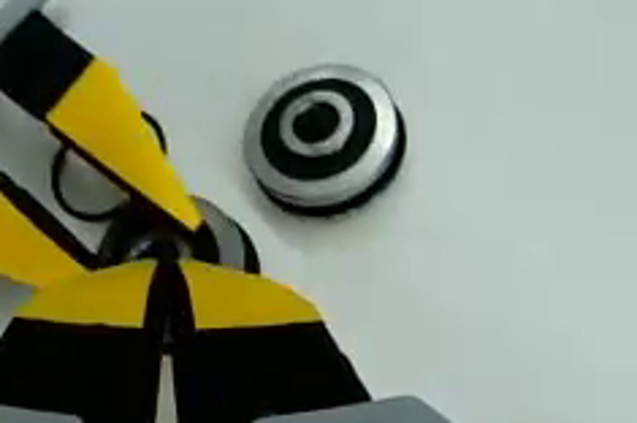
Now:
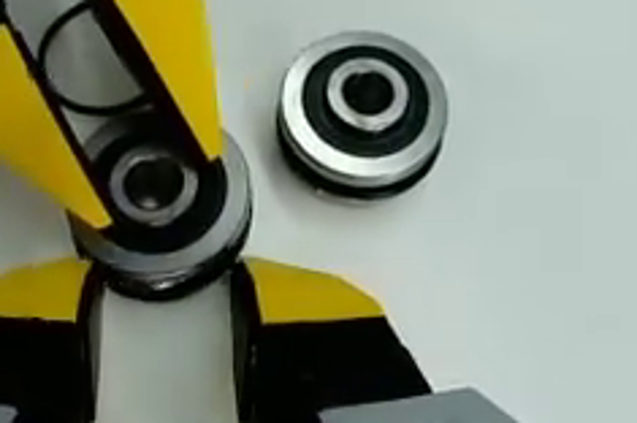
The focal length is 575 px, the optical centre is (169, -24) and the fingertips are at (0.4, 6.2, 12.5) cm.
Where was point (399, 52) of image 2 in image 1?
[337, 75]
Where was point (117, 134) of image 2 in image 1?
[117, 232]
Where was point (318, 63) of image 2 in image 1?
[269, 113]
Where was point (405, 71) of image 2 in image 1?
[346, 91]
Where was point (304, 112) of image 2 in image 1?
[268, 158]
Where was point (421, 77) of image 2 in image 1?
[363, 89]
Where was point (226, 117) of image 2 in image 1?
[200, 188]
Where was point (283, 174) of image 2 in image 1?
[273, 214]
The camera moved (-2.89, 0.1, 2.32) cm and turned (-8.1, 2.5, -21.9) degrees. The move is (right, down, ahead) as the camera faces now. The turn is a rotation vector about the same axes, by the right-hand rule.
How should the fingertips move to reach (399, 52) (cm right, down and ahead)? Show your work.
In image 1: (337, 75)
Lens distortion: too large to triangulate
Estimated depth ≈ 13.7 cm
Right of the camera ≈ 5.9 cm
Down from the camera ≈ 1.9 cm
Offset = (right, down, depth) - fingertips = (5.9, 1.9, 13.7) - (0.4, 6.2, 12.5) = (5.5, -4.3, 1.2) cm
Would closing now pinch that exact spot? no
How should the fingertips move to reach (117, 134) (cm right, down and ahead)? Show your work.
In image 1: (117, 232)
Lens distortion: too large to triangulate
Estimated depth ≈ 13.1 cm
Right of the camera = (x - centre x) * depth / focal length = (117 - 169) * 13.1 / 575 = -1.2 cm
Down from the camera = (y - centre y) * depth / focal length = (134 - (-24)) * 13.1 / 575 = 3.6 cm
Offset = (right, down, depth) - fingertips = (-1.2, 3.6, 13.1) - (0.4, 6.2, 12.5) = (-1.6, -2.6, 0.6) cm
Would closing now pinch that exact spot? no
